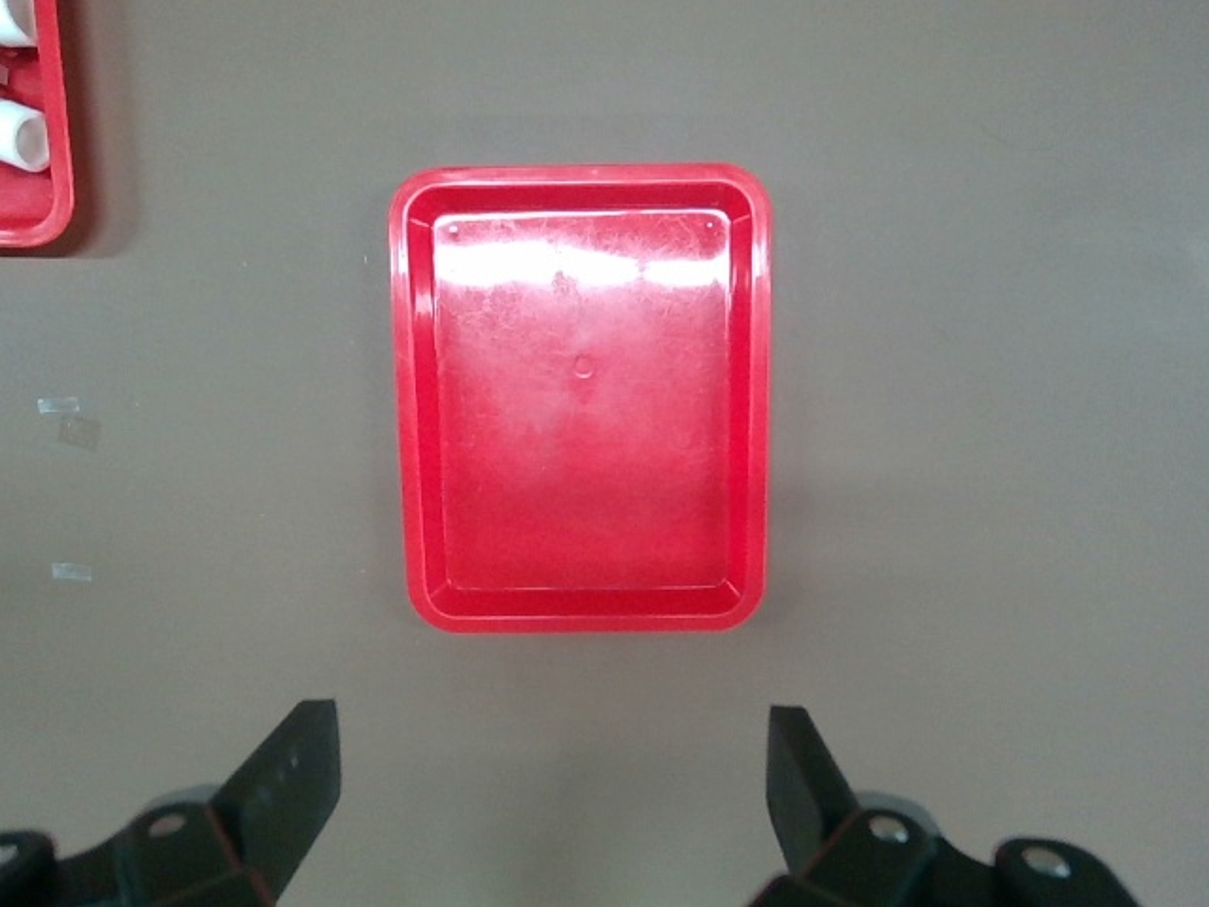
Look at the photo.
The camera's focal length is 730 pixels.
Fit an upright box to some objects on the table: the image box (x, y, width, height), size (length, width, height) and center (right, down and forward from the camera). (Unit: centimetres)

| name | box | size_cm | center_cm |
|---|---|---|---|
| red plastic tray | [389, 164, 382, 467] | [32.8, 26.4, 3.2] | [-1.5, -3.4, 53.5] |

